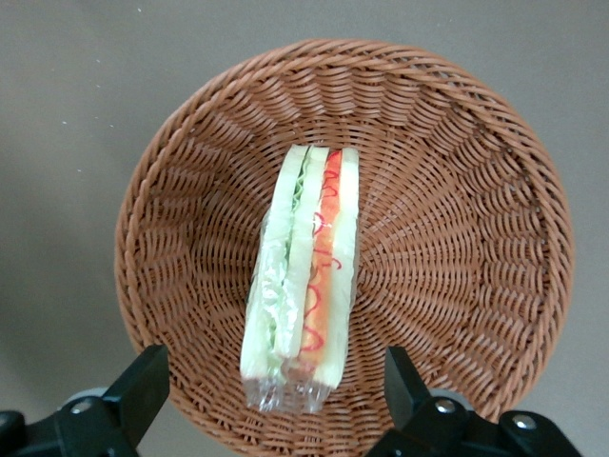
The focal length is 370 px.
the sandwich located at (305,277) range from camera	18.8 centimetres.
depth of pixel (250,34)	26.1 centimetres.
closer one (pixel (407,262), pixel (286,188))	Pixel (286,188).
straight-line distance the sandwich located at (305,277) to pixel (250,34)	18.4 centimetres.
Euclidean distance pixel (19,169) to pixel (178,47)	15.7 centimetres.
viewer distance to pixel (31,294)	30.4 centimetres.
